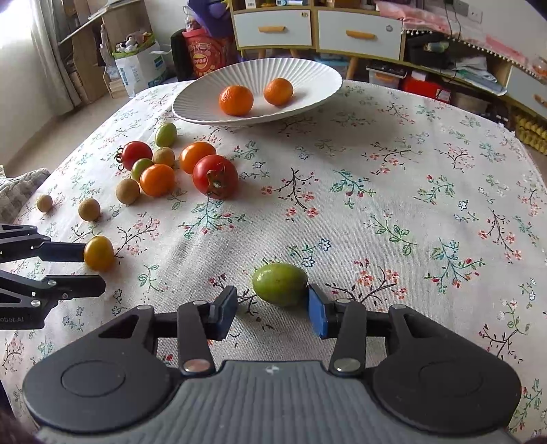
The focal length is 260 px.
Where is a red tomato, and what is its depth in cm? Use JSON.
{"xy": [215, 178], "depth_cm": 19.2}
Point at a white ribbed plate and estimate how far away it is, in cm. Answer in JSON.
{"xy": [314, 80], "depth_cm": 28.7}
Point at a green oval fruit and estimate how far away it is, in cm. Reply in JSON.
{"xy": [141, 164], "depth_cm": 23.6}
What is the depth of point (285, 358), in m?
0.137
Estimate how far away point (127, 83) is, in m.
1.241
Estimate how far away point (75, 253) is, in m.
0.179
